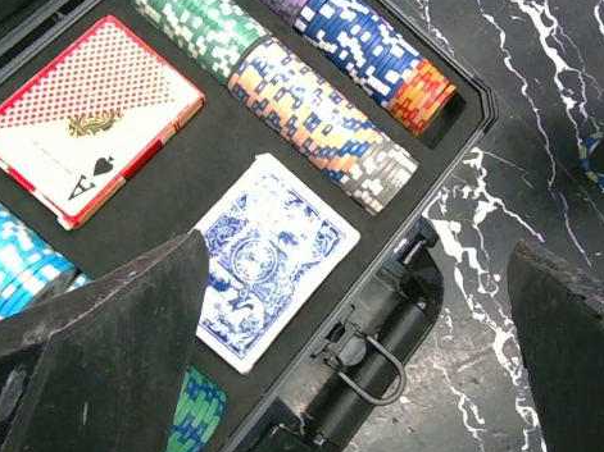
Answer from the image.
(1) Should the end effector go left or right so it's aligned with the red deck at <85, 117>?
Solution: Left
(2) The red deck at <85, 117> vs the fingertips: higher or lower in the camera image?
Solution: Higher
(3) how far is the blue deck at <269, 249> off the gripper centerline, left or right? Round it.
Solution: Left: 4 cm
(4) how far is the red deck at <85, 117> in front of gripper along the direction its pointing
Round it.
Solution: Around 11 cm
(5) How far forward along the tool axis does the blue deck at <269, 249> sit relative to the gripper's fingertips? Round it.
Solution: Around 7 cm
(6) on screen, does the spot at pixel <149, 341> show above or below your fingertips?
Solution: Below
